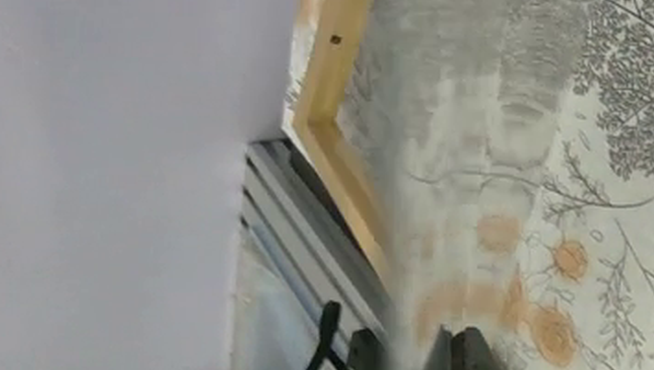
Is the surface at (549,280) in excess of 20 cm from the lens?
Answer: yes
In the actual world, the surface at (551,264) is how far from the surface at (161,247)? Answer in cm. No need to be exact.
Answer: Straight line: 41 cm.
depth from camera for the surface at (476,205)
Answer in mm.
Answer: Close to 367 mm.
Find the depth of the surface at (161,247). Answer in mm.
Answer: I'd say 681 mm.
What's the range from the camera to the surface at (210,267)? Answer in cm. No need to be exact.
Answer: That's 72 cm.
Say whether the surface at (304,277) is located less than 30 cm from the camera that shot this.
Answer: no
